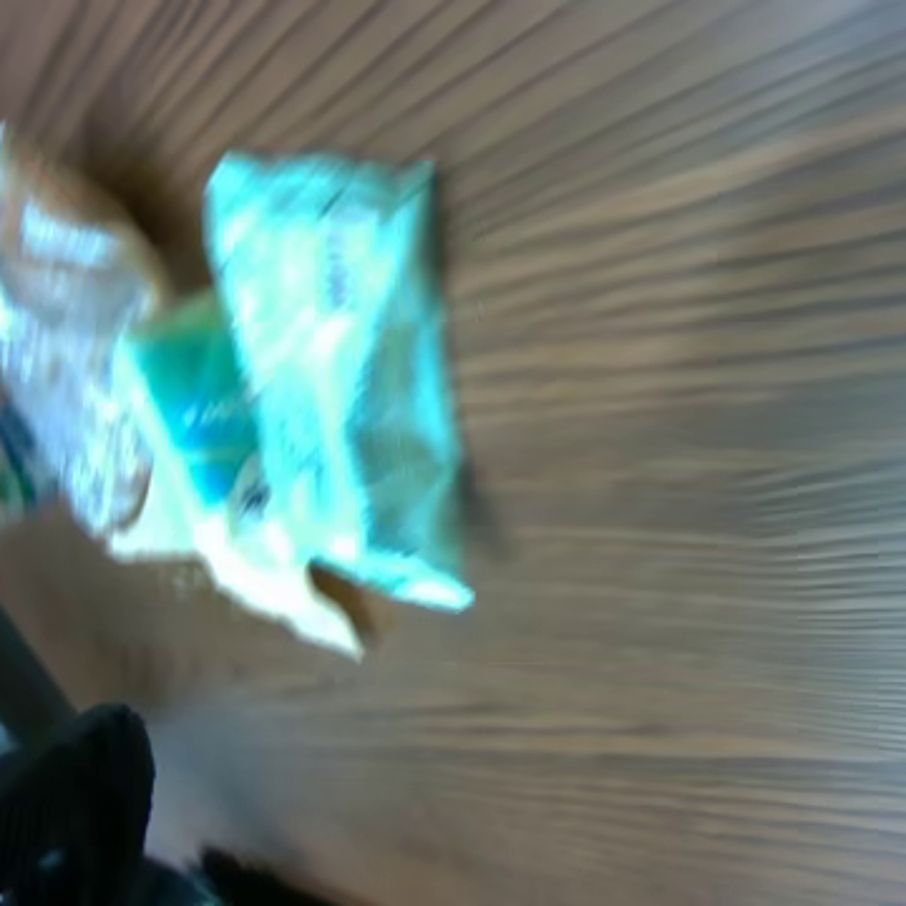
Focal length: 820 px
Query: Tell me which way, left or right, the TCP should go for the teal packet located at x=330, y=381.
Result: The side of the gripper that the teal packet located at x=330, y=381 is on is the left.
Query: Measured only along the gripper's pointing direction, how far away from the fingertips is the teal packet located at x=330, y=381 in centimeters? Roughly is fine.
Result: The forward offset of the teal packet located at x=330, y=381 from the gripper's fingertips along the gripper's axis is 14 centimetres.
